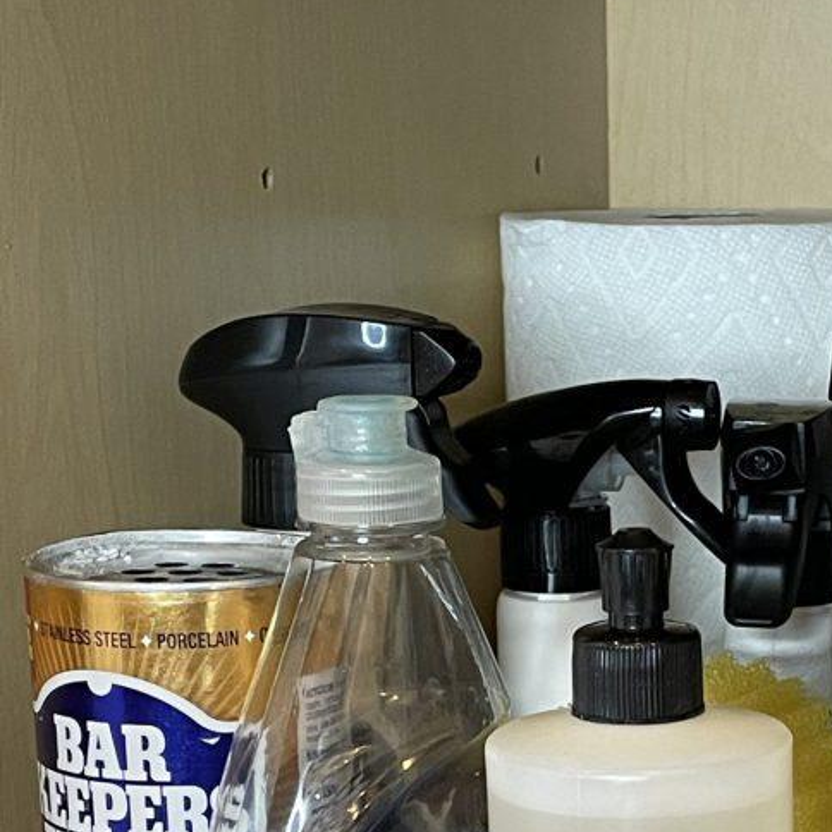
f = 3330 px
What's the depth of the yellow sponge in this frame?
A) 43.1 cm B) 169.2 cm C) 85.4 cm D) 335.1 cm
C
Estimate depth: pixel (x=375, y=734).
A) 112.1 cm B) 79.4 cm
B
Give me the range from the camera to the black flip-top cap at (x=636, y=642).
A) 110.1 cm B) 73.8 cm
B
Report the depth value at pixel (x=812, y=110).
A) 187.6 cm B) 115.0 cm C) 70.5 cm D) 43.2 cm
B
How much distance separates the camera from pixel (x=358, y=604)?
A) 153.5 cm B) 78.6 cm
B
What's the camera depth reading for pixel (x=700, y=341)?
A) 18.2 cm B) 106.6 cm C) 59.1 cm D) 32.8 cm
B
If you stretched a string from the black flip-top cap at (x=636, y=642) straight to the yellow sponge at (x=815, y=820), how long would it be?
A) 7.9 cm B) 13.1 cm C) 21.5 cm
B
